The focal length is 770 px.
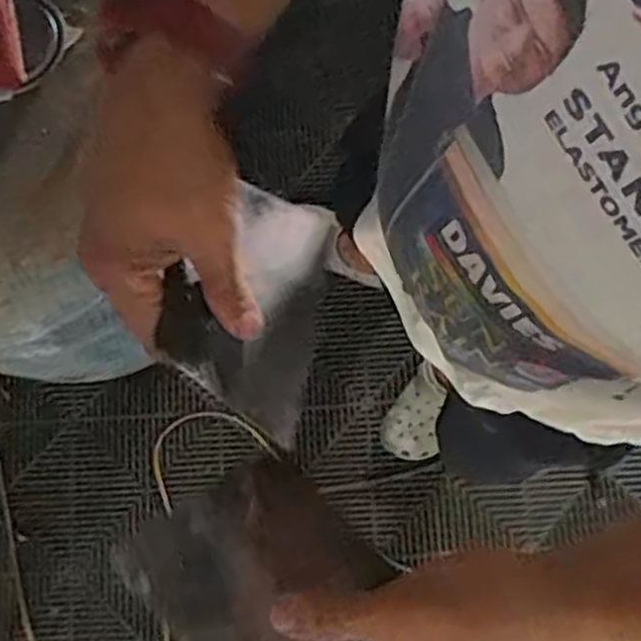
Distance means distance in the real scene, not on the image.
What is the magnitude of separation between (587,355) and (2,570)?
51.90 inches

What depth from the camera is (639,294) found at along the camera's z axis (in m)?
0.312

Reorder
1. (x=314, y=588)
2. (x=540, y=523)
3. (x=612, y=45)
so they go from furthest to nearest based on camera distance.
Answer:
(x=540, y=523) > (x=314, y=588) > (x=612, y=45)

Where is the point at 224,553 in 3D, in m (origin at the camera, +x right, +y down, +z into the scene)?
(-0.049, 0.119, 0.392)

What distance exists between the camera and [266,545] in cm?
39.2

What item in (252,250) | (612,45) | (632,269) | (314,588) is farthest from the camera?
(252,250)

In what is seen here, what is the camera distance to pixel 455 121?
371 millimetres

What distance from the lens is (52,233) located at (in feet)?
2.463

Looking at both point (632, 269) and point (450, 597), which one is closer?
point (632, 269)

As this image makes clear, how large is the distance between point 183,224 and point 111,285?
45 mm

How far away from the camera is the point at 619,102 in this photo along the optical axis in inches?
10.69

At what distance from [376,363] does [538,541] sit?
1.407ft

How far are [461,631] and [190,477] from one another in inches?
47.17

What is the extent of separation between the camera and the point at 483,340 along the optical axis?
46.2 cm

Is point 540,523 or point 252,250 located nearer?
point 252,250

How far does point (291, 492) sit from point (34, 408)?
1.188m

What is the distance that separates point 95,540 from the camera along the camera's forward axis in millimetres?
1437

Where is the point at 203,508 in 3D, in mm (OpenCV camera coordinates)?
(-61, 98, 402)

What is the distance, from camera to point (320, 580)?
1.245ft

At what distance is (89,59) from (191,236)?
0.397 m

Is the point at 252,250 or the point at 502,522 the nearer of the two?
the point at 252,250

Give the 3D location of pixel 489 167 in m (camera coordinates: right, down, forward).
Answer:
(0.078, -0.070, 0.357)

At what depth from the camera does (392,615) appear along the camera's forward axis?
13.25 inches
